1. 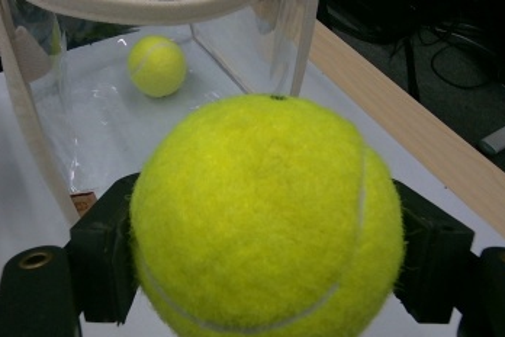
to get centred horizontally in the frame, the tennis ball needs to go right.
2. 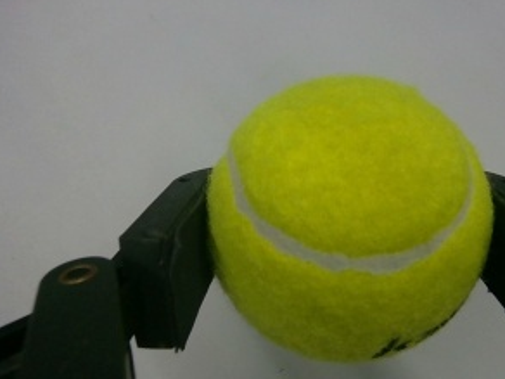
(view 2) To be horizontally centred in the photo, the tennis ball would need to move left.
